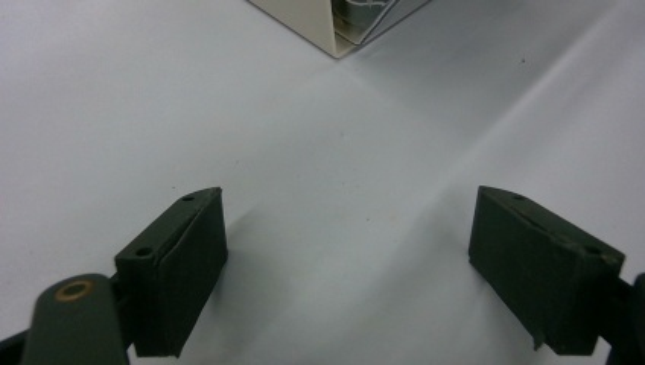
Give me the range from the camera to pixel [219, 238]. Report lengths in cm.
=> It's roughly 8.5 centimeters from the lens.
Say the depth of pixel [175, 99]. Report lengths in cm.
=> Around 13.6 centimeters.
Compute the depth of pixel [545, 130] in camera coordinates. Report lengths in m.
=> Estimated at 0.130 meters.
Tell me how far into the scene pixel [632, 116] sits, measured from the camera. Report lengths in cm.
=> Looks like 13.4 centimeters.
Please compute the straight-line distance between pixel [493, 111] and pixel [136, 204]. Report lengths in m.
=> It comes to 0.140 meters.
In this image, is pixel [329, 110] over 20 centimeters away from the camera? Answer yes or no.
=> No.
